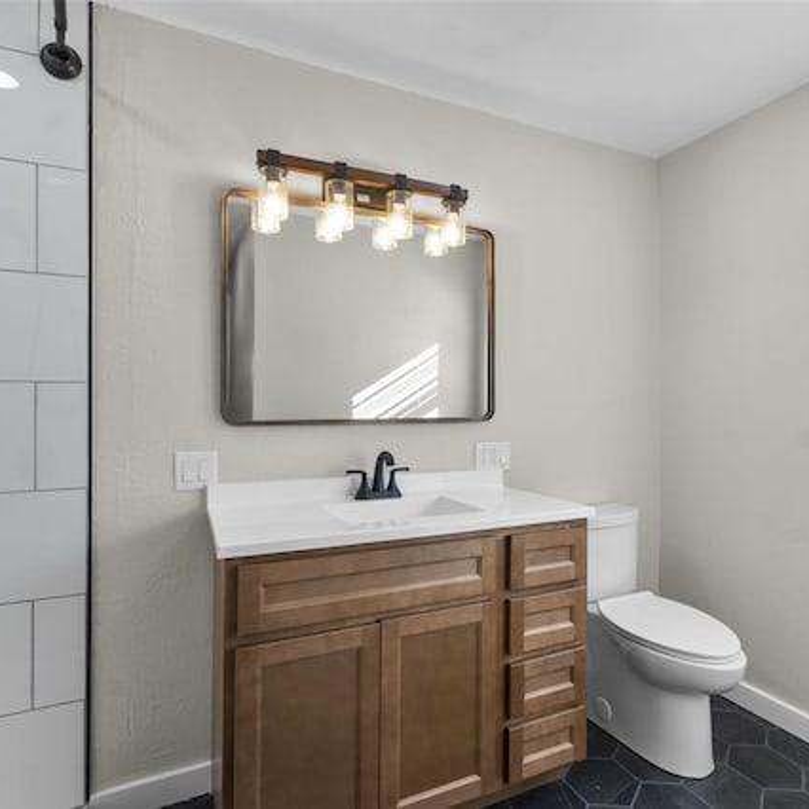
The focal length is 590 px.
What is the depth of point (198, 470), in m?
1.891
